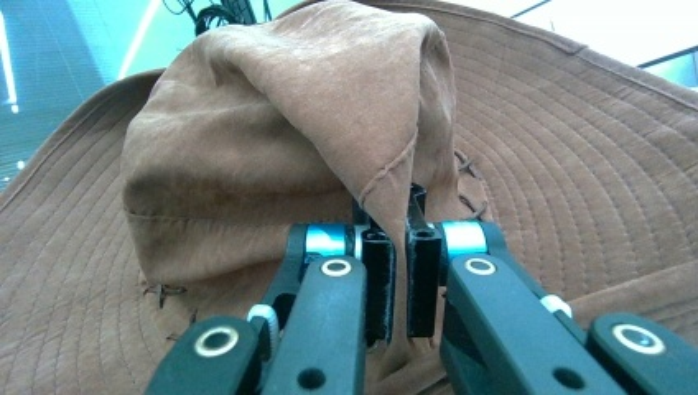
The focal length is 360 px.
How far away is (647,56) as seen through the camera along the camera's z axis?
1.299m

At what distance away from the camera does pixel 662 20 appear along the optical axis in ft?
4.118
